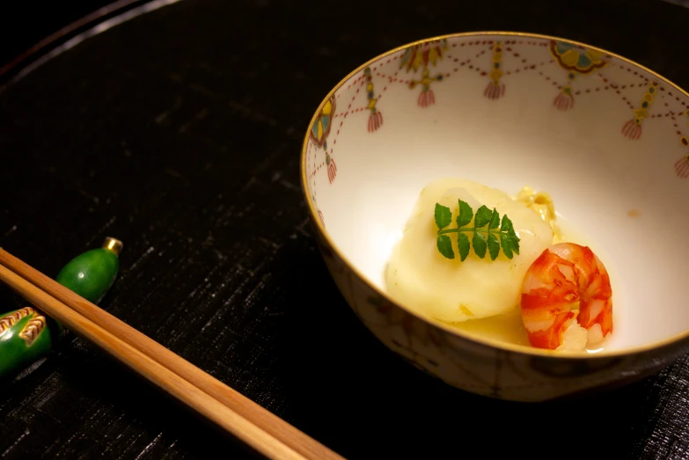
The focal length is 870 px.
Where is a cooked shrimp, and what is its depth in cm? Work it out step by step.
Location: (567, 299)
Opposite edges: (567, 243), (567, 349)
Span in pixels = 349 - 243 = 106 px
Real span ≈ 3.2 cm
Distance from the camera = focal length × real span / span in pixels = 870 × 3.2 / 106 = 26.3 cm
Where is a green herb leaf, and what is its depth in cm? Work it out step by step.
Location: (479, 230)
Opposite edges: (436, 224), (518, 241)
Span in pixels = √((518 - 436)² + (241 - 224)²) = 84 px
Real span ≈ 2.6 cm
Distance from the camera = focal length × real span / span in pixels = 870 × 2.6 / 84 = 26.9 cm
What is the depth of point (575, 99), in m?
0.303
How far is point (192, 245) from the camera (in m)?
0.299
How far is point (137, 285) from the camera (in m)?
0.285
